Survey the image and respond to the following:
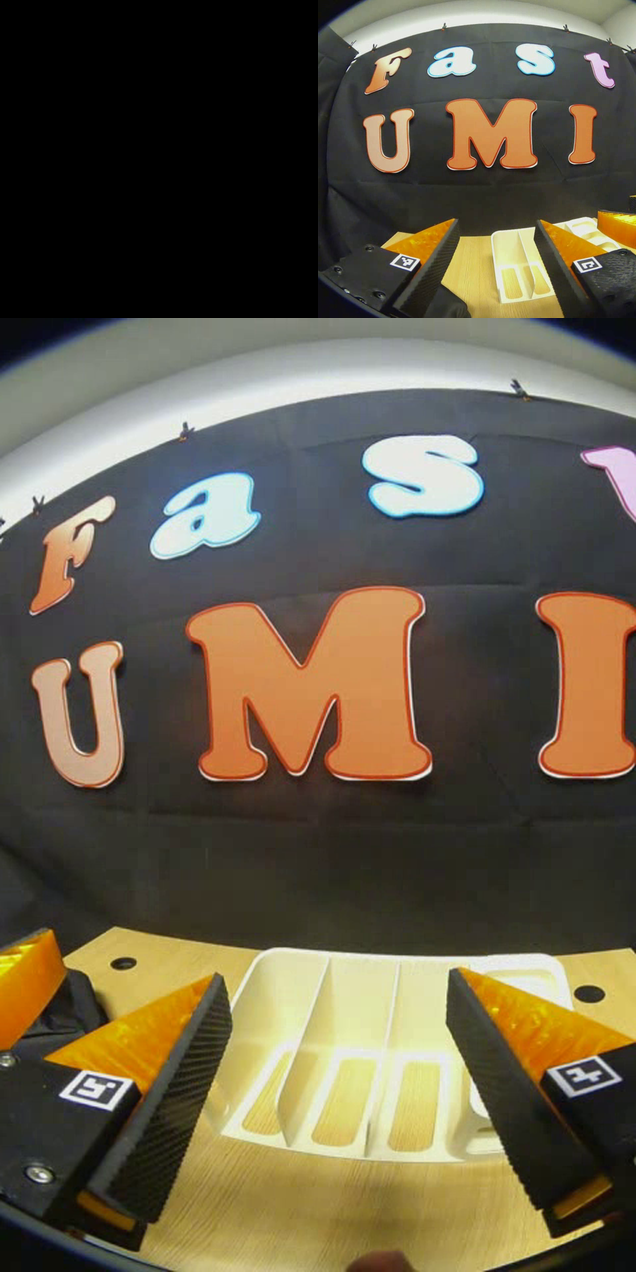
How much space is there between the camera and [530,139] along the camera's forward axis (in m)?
0.634

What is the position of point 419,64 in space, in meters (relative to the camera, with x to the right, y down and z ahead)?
(-0.317, -0.551, 0.657)

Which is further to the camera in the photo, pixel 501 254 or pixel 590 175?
pixel 590 175

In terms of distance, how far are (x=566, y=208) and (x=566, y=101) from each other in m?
0.587

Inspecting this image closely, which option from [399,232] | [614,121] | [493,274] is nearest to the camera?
[493,274]

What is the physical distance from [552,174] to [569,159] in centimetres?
10.9

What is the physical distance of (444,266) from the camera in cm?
8.9

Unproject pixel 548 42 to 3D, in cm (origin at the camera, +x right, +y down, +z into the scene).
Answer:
(36.0, -73.5, 58.6)

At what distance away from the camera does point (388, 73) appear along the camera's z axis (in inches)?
26.23

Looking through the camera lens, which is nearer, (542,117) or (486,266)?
(486,266)

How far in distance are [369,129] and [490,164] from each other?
2.155 ft

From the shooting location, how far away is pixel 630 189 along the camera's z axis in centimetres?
62.2

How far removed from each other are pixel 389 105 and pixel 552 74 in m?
0.812

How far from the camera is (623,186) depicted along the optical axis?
0.623 meters

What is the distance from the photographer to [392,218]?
0.730 m

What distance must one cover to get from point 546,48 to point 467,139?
0.689 meters

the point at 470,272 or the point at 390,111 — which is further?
the point at 390,111

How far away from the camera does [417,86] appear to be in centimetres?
66.1

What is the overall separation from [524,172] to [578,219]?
31.7cm

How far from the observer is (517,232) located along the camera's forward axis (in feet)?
1.459

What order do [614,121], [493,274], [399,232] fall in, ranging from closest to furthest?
[493,274], [614,121], [399,232]

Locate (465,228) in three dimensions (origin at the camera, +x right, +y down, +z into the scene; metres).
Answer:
(-0.064, 0.377, 0.707)

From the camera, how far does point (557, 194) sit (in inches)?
25.85
